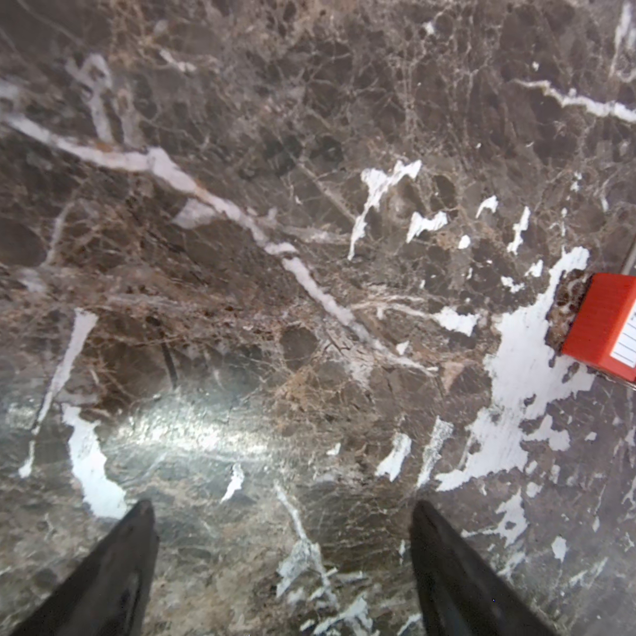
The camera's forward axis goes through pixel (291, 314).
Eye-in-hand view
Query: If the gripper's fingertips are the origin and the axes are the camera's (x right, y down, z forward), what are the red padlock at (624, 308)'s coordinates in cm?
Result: (17.4, -5.5, 8.4)
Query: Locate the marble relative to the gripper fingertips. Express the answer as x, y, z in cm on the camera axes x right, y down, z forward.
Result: (-1.3, -7.8, 2.9)
